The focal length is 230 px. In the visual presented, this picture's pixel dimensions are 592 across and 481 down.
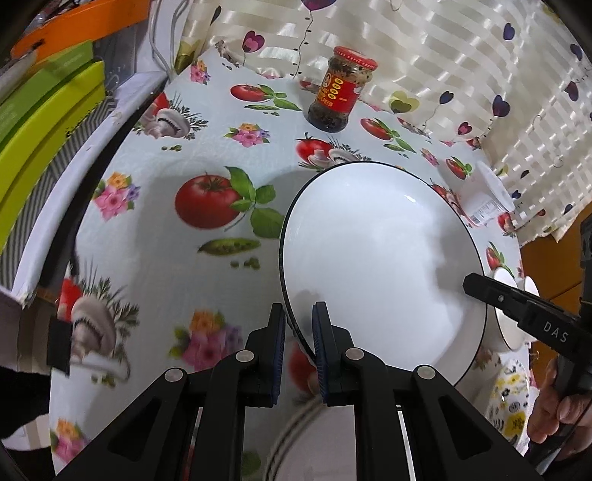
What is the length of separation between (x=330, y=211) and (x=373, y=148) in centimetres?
25.9

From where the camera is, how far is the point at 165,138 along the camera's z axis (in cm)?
23.8

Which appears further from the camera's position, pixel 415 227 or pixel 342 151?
pixel 342 151

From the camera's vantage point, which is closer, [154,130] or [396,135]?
[154,130]

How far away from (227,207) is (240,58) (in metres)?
0.36

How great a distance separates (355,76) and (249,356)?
1.084 feet

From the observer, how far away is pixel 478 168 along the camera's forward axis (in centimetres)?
31.3

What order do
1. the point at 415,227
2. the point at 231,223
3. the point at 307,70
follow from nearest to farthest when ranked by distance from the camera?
the point at 415,227 < the point at 231,223 < the point at 307,70

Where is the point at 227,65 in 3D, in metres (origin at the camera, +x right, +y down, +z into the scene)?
(-0.133, -0.345, 0.348)

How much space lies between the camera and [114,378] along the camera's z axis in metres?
0.12

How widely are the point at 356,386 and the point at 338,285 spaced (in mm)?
88

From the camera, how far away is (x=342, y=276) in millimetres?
152

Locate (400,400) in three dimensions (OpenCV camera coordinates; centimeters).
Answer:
(3.6, 5.4, 6.0)

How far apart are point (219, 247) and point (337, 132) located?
0.27 m

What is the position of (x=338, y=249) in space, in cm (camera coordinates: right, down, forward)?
(2.9, 0.6, 15.9)

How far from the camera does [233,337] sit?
16.6 cm

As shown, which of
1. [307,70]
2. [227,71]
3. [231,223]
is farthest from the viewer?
[307,70]

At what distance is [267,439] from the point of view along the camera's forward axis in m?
0.13

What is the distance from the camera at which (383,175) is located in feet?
0.59

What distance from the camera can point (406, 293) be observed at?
0.16 meters

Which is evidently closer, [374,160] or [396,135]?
[374,160]

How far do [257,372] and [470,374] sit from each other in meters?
0.30

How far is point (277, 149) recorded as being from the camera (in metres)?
0.28
